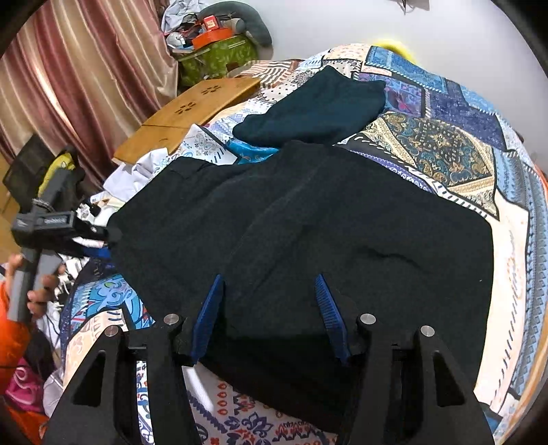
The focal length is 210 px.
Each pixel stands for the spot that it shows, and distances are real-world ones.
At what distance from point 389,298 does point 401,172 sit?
15.1cm

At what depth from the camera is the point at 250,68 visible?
2.593ft

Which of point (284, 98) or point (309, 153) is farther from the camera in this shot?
point (284, 98)

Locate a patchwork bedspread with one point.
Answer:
[445, 154]

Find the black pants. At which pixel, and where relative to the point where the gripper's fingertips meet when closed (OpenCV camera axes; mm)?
[308, 240], offset (27, -28, 17)

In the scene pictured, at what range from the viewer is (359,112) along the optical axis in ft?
0.968

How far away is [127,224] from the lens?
0.249 meters

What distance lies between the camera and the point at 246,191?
0.210 meters

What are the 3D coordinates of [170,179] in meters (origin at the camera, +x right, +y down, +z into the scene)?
(-0.154, -0.076, 0.305)

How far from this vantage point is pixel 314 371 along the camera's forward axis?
0.293 feet

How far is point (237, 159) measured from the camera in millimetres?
372

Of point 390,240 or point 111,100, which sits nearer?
point 390,240

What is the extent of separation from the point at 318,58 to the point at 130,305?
0.738 metres

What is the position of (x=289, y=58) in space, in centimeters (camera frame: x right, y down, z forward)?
(16.3, -127.7, 122.1)

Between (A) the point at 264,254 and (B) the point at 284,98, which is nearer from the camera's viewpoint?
(A) the point at 264,254

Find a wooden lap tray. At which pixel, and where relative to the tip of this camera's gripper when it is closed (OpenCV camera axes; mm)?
[192,113], offset (-238, -394, 437)

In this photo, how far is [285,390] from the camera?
0.083 meters

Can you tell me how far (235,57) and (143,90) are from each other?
715 millimetres

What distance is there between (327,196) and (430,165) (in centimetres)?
18.4

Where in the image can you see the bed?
(507,260)

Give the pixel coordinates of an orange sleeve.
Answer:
[14, 339]

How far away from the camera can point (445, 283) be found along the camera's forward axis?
0.103m
